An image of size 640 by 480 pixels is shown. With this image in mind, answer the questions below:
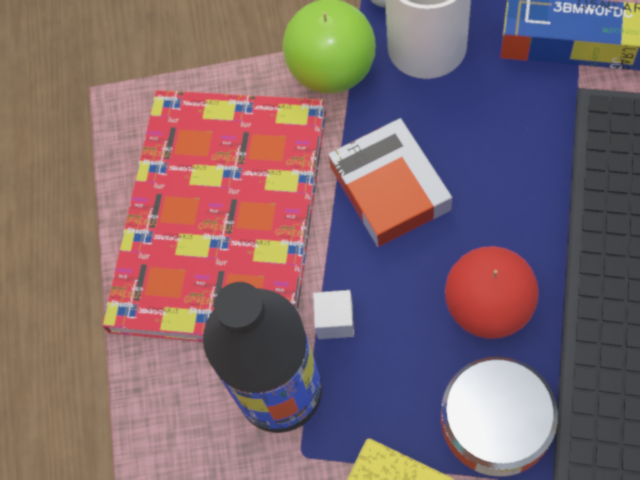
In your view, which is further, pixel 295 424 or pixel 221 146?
pixel 221 146

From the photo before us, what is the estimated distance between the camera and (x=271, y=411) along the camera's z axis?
0.690m

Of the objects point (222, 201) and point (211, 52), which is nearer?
point (222, 201)

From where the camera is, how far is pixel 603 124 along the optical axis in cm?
81.8

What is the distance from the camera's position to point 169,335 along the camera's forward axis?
790 millimetres

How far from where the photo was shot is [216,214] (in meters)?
0.815

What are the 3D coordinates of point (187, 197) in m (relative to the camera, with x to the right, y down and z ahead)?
(-0.114, -0.037, 0.824)

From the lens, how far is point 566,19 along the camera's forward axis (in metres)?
0.841

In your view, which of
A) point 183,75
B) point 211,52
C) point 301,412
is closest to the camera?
point 301,412

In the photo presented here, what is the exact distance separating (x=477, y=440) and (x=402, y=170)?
236 mm

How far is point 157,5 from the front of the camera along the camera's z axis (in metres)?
2.115

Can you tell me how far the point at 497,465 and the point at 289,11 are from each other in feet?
5.065

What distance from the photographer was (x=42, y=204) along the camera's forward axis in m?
1.933

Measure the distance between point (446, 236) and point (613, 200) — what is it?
5.49 inches

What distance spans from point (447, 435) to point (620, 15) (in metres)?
0.401

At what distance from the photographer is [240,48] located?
80.61 inches

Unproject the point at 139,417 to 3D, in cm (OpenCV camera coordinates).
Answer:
(-14.5, 14.2, 76.7)
